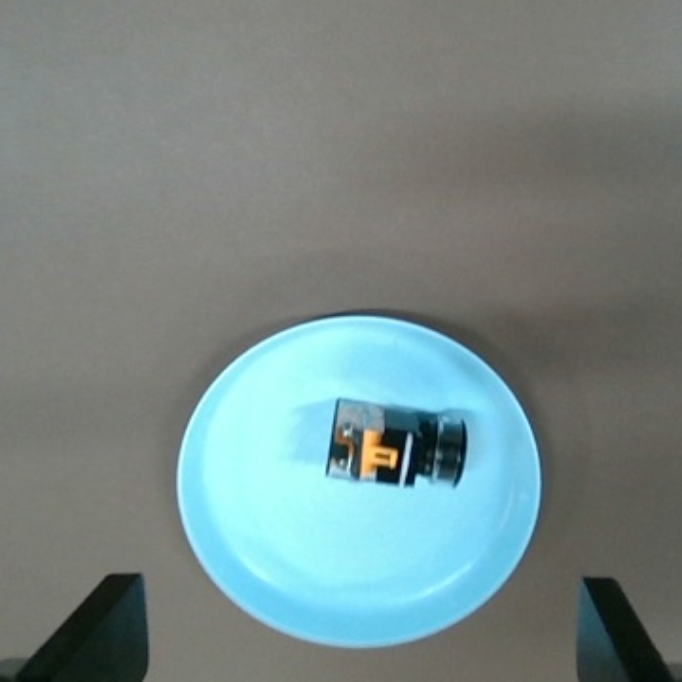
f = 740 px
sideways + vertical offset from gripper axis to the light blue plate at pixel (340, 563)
0.027 metres to the left / 0.081 metres down.
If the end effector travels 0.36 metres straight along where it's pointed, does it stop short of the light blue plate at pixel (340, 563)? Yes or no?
No.
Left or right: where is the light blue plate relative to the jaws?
Left.
